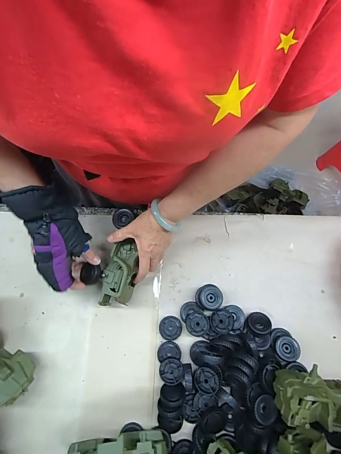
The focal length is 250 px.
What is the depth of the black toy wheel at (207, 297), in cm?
47.8
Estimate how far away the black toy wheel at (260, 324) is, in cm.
47.3
